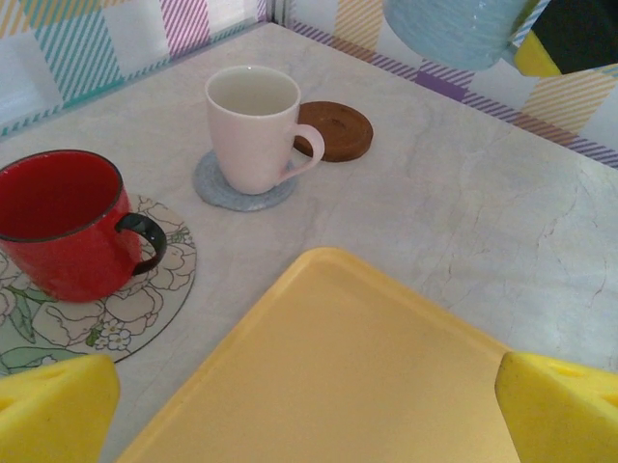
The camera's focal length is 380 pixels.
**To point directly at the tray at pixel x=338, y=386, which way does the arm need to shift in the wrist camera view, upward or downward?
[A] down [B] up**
A

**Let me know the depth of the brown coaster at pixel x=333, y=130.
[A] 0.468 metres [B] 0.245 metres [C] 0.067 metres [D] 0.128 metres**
A

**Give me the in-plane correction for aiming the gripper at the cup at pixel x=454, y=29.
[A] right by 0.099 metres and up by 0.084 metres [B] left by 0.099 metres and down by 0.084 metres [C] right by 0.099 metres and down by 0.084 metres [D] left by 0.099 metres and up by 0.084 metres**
A

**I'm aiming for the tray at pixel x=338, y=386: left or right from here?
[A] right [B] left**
A

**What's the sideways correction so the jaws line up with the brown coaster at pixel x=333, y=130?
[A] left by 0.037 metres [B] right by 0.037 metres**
B

